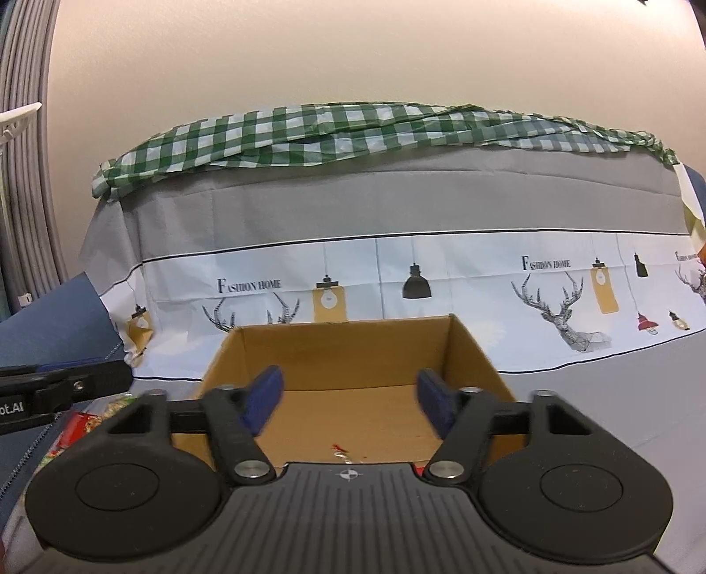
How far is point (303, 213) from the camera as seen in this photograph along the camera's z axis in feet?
2.005

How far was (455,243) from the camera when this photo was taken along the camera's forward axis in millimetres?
623

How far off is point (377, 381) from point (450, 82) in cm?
72.1

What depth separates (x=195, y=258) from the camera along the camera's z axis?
1.982 feet

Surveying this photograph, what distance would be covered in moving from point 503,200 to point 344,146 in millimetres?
344

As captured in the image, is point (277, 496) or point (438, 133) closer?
point (277, 496)

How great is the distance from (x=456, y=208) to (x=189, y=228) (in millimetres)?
540

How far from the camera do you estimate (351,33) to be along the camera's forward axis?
62.5 centimetres

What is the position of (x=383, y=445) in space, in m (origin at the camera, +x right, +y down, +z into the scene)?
(0.037, 0.166, 0.342)

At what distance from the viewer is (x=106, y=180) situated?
20.43 inches

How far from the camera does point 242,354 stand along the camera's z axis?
1.319 feet

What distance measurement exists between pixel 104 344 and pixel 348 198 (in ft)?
1.804

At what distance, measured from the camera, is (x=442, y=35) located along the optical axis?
0.626 m

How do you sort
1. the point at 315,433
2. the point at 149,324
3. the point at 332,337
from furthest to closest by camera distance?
the point at 149,324 → the point at 332,337 → the point at 315,433

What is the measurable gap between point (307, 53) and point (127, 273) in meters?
0.651

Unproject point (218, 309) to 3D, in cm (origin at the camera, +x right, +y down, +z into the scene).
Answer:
(-26.0, 2.5, 61.5)

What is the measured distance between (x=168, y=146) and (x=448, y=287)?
25.54 inches

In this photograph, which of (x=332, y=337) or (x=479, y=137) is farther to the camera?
(x=479, y=137)

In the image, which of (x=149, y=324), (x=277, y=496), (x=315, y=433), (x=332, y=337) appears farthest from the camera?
(x=149, y=324)

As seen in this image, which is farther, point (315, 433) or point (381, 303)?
point (381, 303)

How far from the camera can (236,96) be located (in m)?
0.666

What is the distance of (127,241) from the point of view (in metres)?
0.560

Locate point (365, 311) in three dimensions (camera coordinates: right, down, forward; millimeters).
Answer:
(27, 28, 616)
